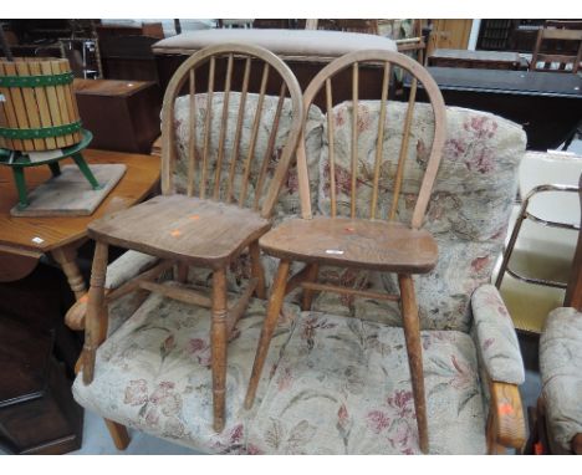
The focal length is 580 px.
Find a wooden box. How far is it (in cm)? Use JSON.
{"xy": [120, 113], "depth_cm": 209.8}
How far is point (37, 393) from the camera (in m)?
1.72
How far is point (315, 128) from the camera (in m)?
1.66
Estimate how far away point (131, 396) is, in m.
1.58
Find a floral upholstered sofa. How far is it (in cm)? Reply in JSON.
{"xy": [342, 335], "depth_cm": 172.0}
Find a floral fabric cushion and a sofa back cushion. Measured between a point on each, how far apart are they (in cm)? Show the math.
Floral fabric cushion: at (294, 384), depth ≈ 158.3 cm
Sofa back cushion: at (448, 210), depth ≈ 162.9 cm
Difference in the image plane ≈ 64.4 cm
Depth difference = 162.9 - 158.3 = 4.6 cm
Distance = sqrt(difference in the image plane^2 + depth difference^2) = sqrt(64.4^2 + 4.6^2) = 64.6 cm
